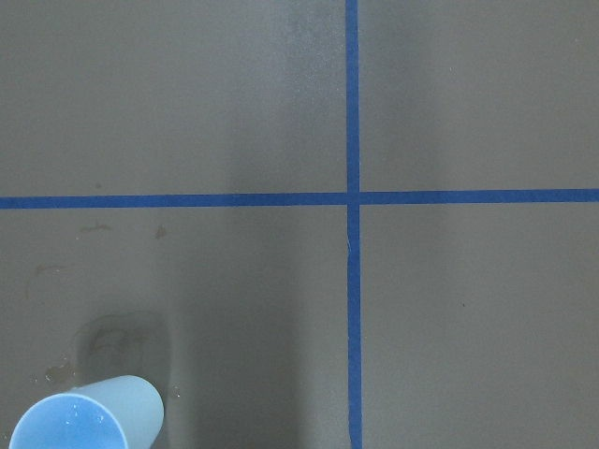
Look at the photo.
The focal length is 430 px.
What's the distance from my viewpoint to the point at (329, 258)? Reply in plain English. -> From where the picture was taken, the point at (329, 258) is about 339 millimeters away.
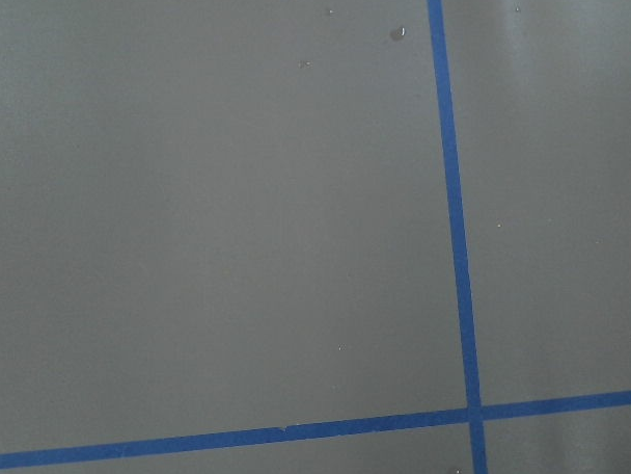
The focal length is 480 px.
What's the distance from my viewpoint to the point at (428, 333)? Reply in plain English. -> From where the picture was taken, the point at (428, 333) is about 340 millimeters away.
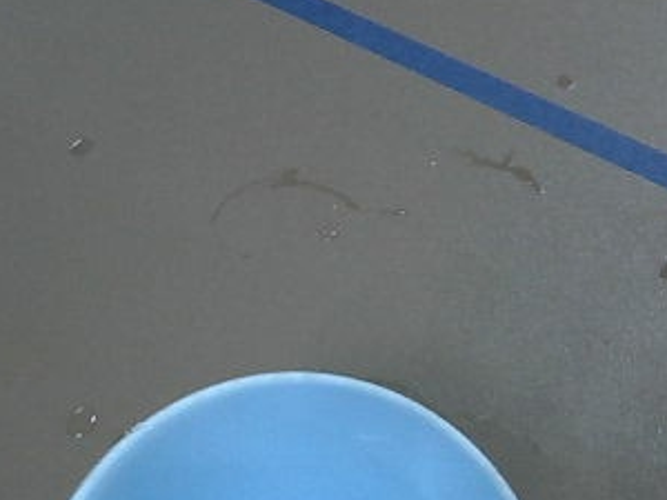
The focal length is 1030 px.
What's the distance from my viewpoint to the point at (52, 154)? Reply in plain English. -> From where the picture was taken, the point at (52, 154) is about 295 millimeters away.
